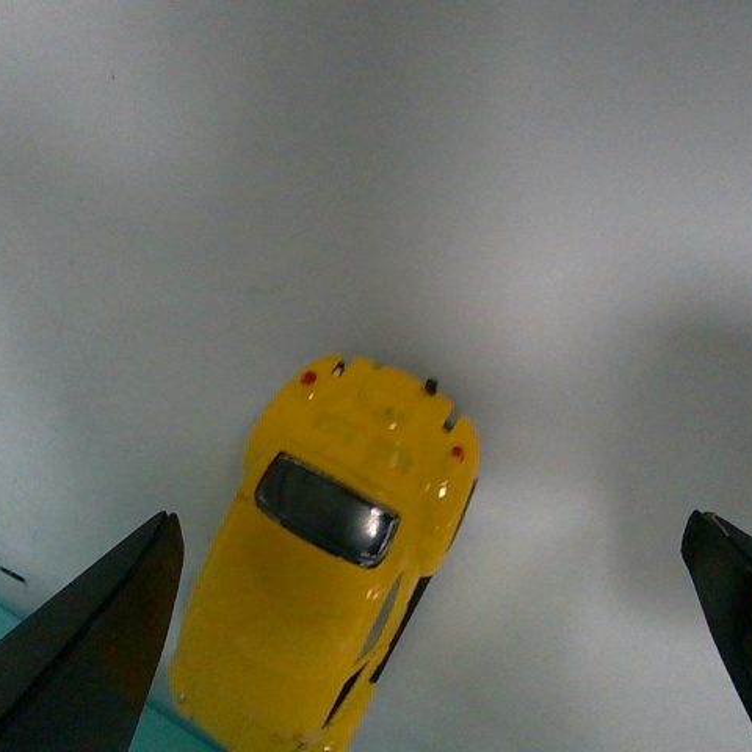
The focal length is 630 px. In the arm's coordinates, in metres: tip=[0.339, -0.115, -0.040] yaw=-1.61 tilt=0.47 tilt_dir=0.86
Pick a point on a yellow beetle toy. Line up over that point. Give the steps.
Yellow beetle toy: pixel (329, 582)
Where the gripper would land: (427, 509)
Gap right in the picture ≈ -0.014 m
Gap up in the picture ≈ -0.013 m
Picture right, in the arm's axes = (cos(yaw), sin(yaw)) = (cos(-1.61), sin(-1.61)) = (-0.039, -0.999)
Picture up, in the arm's axes = (-sin(yaw), cos(yaw)) = (0.999, -0.039)
Move = gap right × picture right + gap up × picture up = -0.014 × (-0.039, -0.999) + (-0.013) × (0.999, -0.039) = (-0.012, 0.014) m
Goal = tip + move = (0.339, -0.115) + (-0.012, 0.014) = (0.327, -0.101) m
Length of the move = √((-0.012)² + 0.014²) = 0.018 m
Lined up before the move (within 0.02 m)? 0.018 < 0.02, so yes
